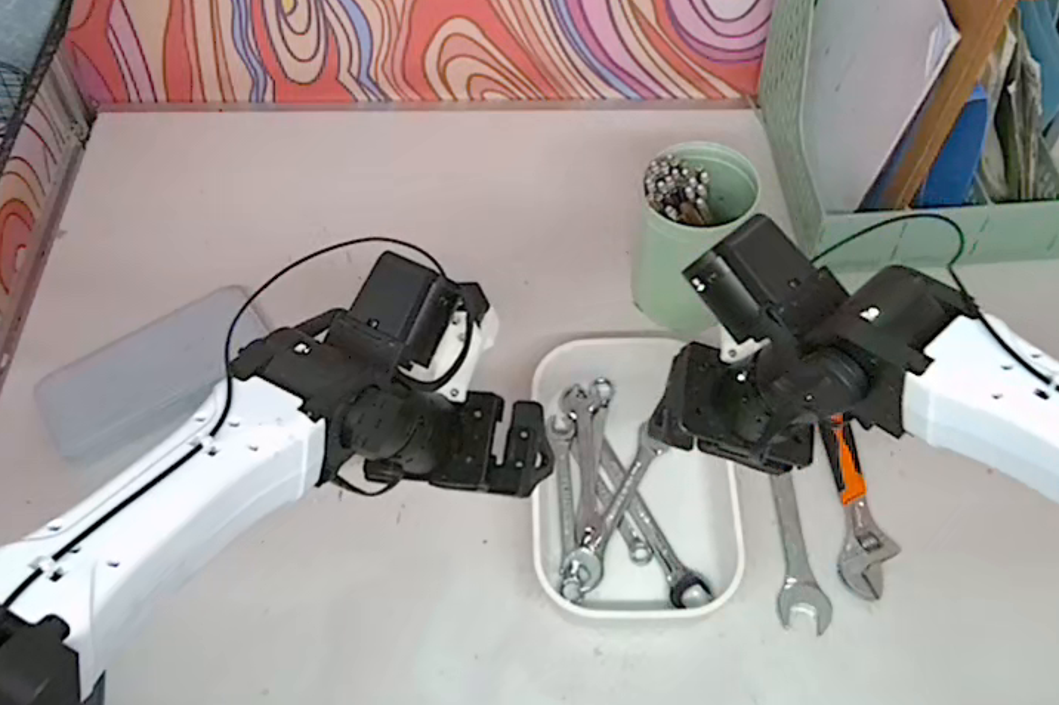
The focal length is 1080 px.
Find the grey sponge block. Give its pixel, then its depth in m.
(12, 3), 0.826 m
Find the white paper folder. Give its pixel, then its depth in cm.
(888, 16), 93.9 cm
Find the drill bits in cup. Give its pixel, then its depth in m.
(679, 191), 0.930 m
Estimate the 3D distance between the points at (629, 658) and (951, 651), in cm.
25.5
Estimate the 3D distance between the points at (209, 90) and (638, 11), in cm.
49.9
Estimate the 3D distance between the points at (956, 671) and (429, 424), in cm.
47.8
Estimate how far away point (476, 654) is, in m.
0.852
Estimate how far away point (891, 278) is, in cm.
60.3
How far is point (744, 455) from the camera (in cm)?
72.9
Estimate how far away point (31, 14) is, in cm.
83.1
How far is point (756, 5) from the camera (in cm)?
117.2
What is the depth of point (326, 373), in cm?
60.6
